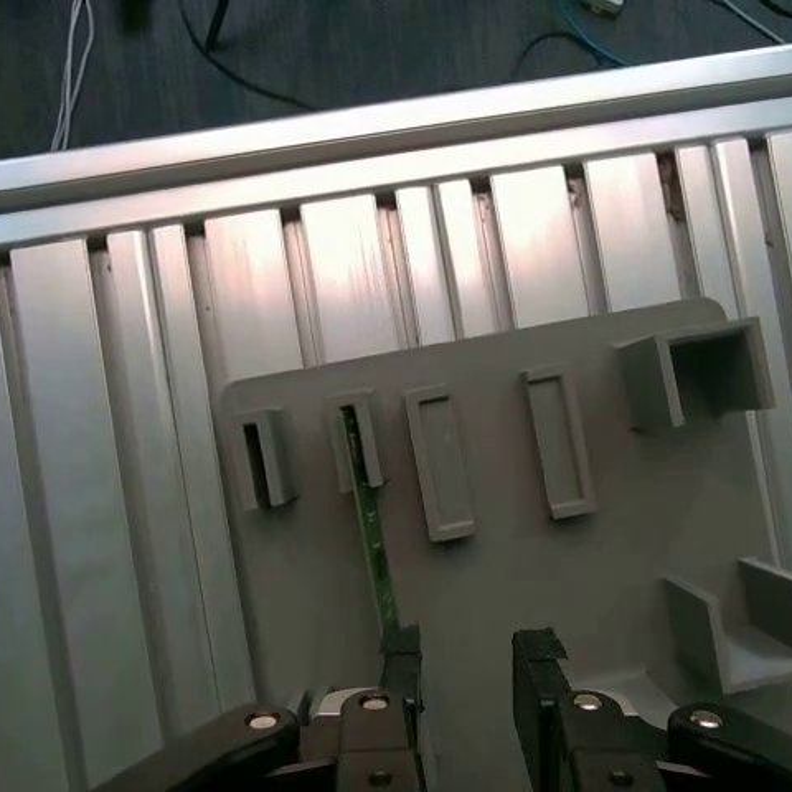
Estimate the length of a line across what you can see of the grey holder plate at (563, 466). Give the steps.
Actual size: about 21.0 cm
Edges: (247, 608), (762, 515)
Size in the image = sqrt((762 - 247)^2 + (608 - 515)^2) = 523 px
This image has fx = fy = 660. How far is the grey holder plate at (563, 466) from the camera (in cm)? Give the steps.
Depth = focal length * actual size / size in the image = 660 * 21.0 / 523 = 26.5 cm
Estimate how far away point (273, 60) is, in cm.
111.4
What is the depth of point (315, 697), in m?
0.25
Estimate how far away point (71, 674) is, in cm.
26.1
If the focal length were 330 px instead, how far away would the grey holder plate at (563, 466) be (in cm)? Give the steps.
Depth = focal length * actual size / size in the image = 330 * 21.0 / 523 = 13.3 cm
